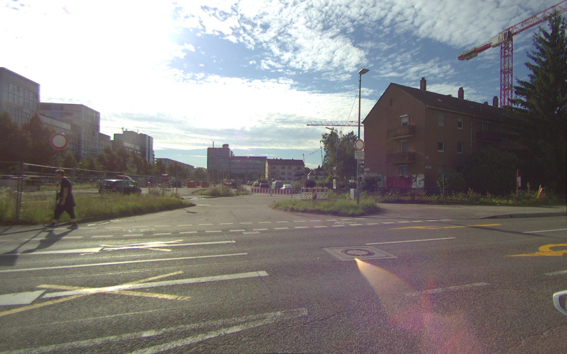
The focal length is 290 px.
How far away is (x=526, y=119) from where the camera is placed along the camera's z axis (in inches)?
1162

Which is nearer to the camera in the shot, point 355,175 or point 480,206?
point 480,206

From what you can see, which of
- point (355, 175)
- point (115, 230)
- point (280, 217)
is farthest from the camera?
point (355, 175)

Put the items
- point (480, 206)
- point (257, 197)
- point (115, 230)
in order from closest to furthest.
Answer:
point (115, 230) → point (480, 206) → point (257, 197)

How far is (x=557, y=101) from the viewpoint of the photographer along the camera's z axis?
29.8 meters

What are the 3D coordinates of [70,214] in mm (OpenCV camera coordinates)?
(-6937, 1078, 9352)

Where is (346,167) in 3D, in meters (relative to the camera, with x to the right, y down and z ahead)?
(12.36, -2.34, 59.07)

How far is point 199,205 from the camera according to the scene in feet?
61.9

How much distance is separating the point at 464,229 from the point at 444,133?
26988 millimetres

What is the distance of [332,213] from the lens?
14158 mm

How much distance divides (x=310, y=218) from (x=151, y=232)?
6152 mm

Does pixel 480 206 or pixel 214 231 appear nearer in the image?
pixel 214 231

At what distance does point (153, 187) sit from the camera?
85.3ft

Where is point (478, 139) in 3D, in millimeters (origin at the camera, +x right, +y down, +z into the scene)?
(23714, -4632, 35690)

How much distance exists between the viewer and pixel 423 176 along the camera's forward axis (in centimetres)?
3108

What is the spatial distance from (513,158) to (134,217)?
33.4 m

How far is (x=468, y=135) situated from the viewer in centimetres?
3464

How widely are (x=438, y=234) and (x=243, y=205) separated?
13153 millimetres

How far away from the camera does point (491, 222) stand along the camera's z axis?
35.8 ft

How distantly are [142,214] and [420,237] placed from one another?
11.2m

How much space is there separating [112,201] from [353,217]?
1101 centimetres

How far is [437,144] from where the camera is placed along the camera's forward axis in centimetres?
3470
